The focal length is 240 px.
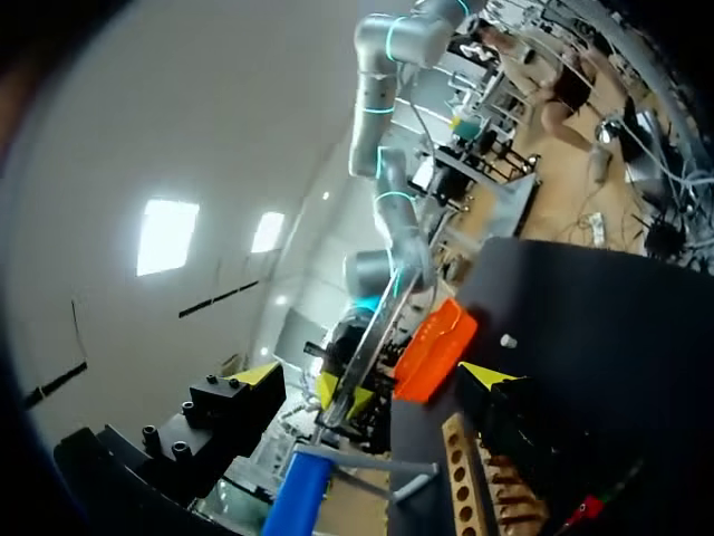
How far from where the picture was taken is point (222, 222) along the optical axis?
6.795 feet

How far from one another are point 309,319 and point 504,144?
549.6 cm

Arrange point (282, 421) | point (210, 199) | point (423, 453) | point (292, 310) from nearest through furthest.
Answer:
point (423, 453)
point (210, 199)
point (282, 421)
point (292, 310)

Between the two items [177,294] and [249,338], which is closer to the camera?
[177,294]

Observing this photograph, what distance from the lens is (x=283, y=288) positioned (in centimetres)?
475.8

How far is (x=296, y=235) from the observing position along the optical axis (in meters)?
4.01

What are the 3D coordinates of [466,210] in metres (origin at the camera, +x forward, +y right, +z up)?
(3.901, 1.769, 1.252)

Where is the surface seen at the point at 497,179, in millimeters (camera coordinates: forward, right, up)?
(2931, 1906, 1498)

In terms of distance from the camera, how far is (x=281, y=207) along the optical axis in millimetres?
3213

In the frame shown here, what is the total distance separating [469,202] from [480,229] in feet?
4.39

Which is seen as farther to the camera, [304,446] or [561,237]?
[561,237]

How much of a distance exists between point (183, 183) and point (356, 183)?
4.30 meters

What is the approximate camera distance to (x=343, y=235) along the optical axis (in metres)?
5.36

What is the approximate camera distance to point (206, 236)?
1925 millimetres

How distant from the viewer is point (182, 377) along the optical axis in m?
2.16

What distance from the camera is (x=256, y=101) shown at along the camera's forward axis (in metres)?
1.50

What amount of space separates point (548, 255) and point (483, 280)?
0.25 m

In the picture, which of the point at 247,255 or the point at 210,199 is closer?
the point at 210,199

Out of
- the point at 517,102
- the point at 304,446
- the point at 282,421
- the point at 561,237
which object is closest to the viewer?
the point at 304,446

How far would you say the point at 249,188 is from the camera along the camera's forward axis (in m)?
2.23

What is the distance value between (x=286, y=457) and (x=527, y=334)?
493.6 cm

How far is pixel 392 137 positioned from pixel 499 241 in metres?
5.47

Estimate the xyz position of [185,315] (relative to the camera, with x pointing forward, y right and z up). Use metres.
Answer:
(1.983, -1.981, -0.385)
